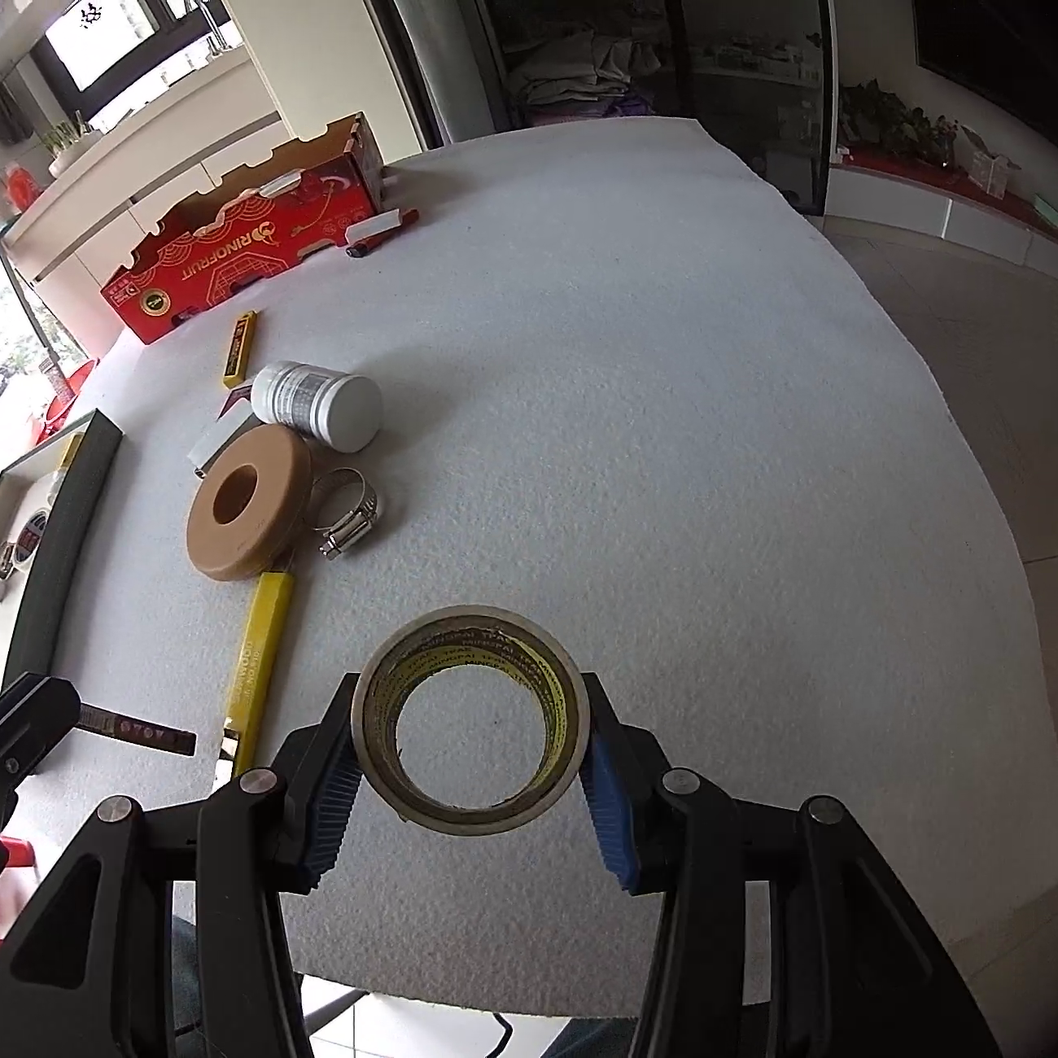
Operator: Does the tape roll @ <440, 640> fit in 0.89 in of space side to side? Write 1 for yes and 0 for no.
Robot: 0
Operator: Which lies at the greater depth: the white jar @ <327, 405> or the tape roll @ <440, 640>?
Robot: the white jar
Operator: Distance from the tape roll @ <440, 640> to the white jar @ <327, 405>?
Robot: ~15.4 cm
